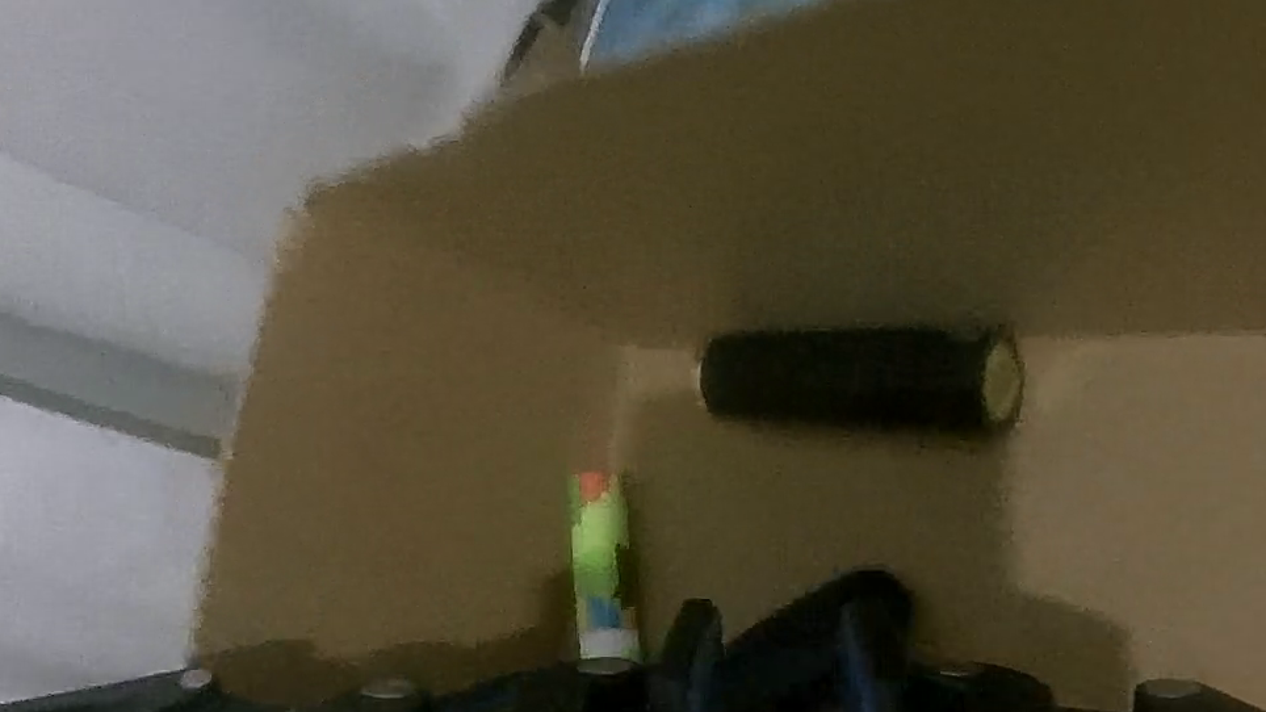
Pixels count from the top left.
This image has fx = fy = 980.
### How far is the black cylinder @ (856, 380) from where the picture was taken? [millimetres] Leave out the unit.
204

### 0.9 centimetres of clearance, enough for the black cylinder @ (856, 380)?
nope

